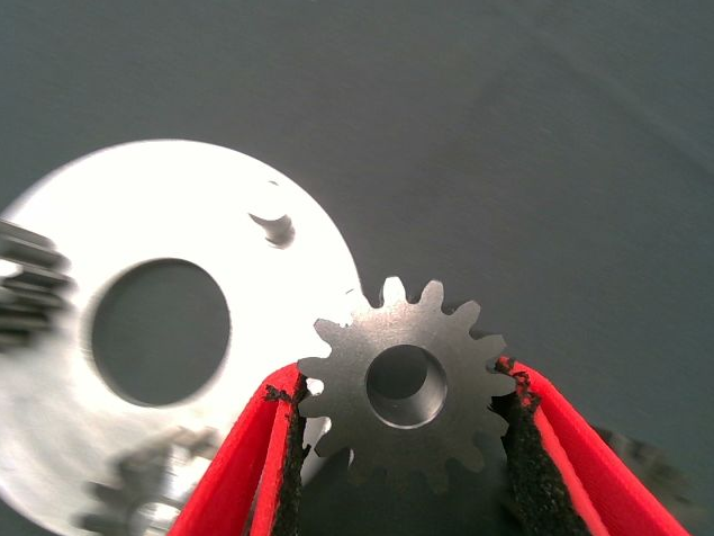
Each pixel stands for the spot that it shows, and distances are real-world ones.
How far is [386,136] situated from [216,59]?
81 mm

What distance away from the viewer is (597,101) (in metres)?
0.190

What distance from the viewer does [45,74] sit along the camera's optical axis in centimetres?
18.1

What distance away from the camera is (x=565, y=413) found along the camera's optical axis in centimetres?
7.3

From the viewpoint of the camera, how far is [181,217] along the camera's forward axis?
0.166m

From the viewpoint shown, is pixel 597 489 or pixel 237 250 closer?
pixel 597 489

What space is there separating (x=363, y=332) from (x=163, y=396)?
0.113 metres

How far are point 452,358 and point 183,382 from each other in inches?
4.64

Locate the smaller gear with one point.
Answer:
(404,384)

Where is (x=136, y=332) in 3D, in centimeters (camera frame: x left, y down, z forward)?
(8.3, 2.4, 16.3)

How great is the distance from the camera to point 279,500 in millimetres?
63

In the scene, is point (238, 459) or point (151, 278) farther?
point (151, 278)

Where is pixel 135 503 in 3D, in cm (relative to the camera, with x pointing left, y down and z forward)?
(6.5, 6.9, 12.7)

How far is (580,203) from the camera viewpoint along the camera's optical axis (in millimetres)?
182

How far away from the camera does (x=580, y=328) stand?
0.172 m

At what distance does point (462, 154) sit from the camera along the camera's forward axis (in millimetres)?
184

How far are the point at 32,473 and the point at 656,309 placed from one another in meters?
0.238

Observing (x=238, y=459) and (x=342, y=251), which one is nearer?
(x=238, y=459)
